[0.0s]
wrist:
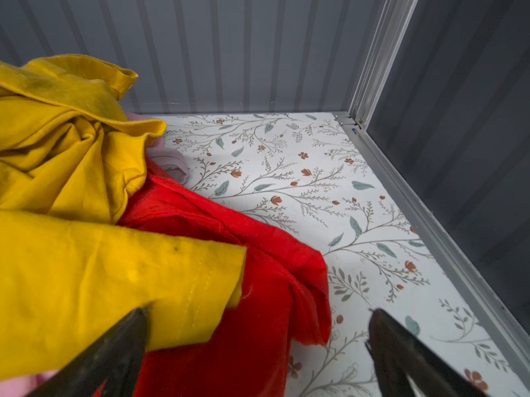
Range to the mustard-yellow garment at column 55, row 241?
10.6 cm

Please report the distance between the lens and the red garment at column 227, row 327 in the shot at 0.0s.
13.5 cm

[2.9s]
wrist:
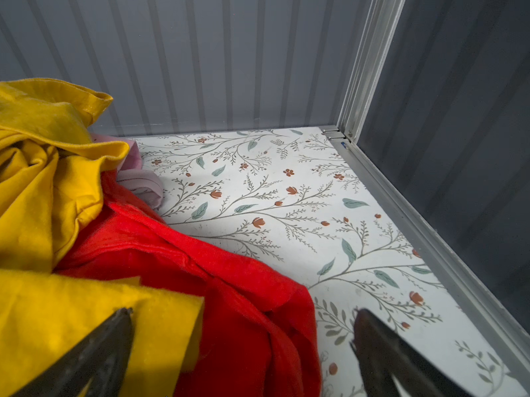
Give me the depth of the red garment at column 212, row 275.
15.3 cm

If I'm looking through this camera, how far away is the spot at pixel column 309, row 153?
39.1 cm

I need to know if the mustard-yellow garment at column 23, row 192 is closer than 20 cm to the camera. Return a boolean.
true

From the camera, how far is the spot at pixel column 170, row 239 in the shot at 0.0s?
12.5 cm

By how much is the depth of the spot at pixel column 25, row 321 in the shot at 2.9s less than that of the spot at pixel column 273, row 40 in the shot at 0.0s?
32.2 cm

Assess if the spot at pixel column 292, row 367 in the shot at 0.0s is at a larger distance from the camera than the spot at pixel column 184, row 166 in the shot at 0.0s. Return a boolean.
false

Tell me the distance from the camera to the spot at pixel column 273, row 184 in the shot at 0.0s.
32.0 cm

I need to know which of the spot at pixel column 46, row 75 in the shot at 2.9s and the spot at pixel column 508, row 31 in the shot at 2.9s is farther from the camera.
the spot at pixel column 46, row 75 in the shot at 2.9s

